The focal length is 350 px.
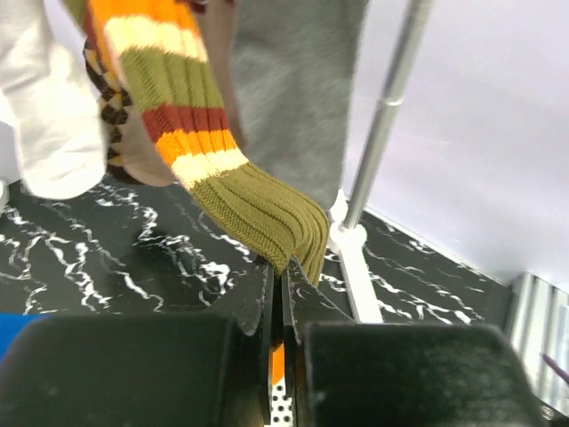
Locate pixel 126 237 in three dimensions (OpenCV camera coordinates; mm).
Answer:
(-235, 30, 509)

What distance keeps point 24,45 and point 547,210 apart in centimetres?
64.4

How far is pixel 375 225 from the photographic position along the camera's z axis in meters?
0.60

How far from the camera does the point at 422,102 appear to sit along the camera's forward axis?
51.1 centimetres

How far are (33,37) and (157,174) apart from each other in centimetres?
18.3

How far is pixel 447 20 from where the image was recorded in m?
0.43

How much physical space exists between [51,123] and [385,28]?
0.43 meters

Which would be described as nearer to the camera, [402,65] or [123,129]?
[402,65]

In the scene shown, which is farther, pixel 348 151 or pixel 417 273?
pixel 348 151

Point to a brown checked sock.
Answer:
(111,100)

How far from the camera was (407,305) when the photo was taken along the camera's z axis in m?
0.50

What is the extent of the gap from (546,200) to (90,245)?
65.7 centimetres

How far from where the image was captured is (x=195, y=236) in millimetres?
528

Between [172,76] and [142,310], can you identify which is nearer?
[172,76]

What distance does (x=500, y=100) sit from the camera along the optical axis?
0.45 m

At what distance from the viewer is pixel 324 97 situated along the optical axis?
22.8cm

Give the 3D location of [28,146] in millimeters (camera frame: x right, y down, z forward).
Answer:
(-243, -67, 323)

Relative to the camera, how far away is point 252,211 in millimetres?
126
